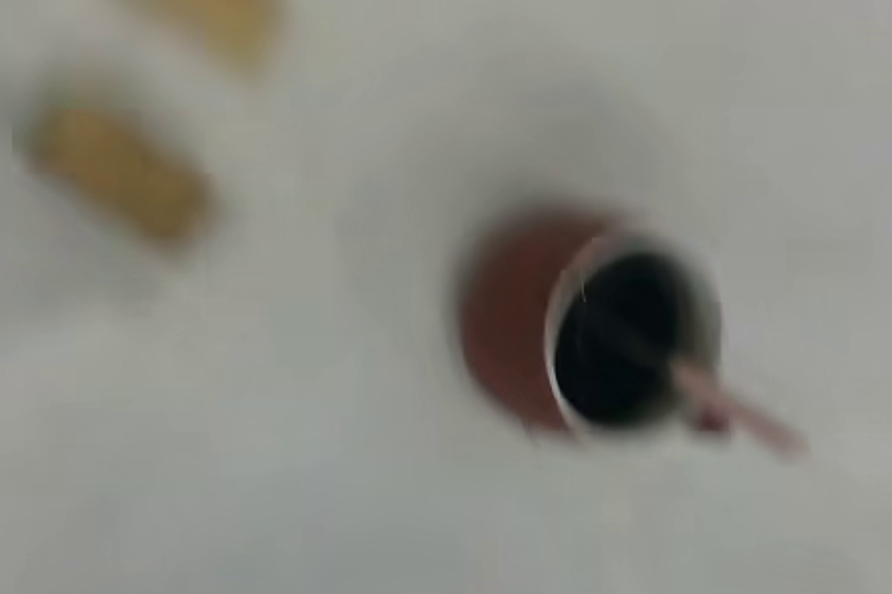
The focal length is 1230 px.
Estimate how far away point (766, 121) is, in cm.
60.1
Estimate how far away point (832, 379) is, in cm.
64.7
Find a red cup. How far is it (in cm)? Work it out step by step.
Location: (554, 262)
Edges: (460, 322), (717, 322)
Apparent span = 717 − 460 = 257 px
Actual span ≈ 11.3 cm
Distance = focal length × actual span ÷ apparent span = 1230 × 11.3 ÷ 257 = 54.1 cm
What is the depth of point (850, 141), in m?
0.622
